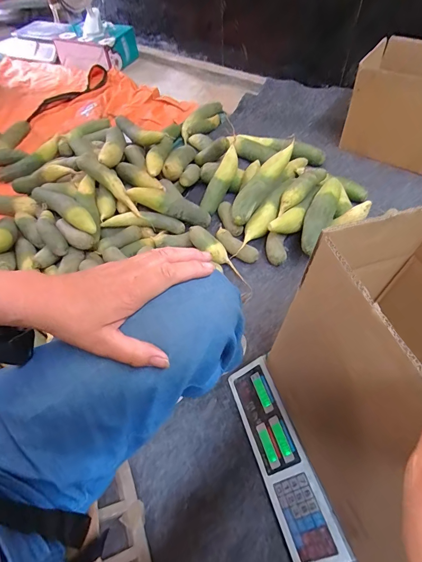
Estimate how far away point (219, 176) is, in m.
0.980
